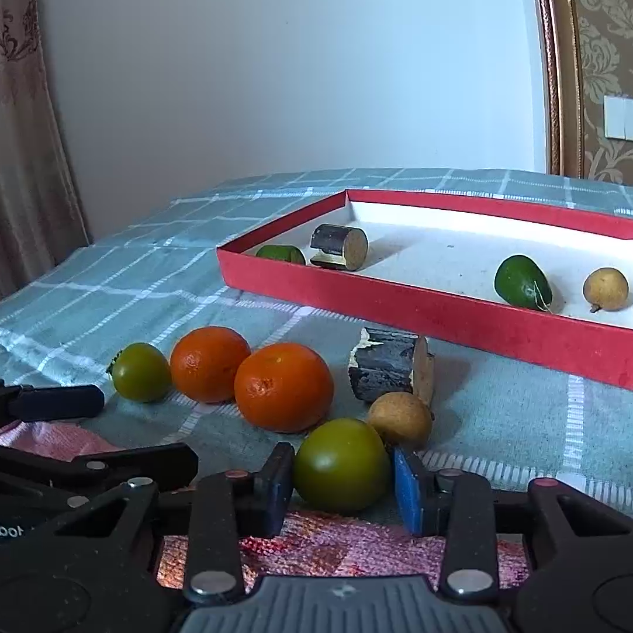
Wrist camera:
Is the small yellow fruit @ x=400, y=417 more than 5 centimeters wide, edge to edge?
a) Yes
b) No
b
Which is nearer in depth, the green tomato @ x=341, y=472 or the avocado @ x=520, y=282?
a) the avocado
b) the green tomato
b
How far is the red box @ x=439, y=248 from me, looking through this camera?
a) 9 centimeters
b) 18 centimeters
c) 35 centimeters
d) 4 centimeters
c
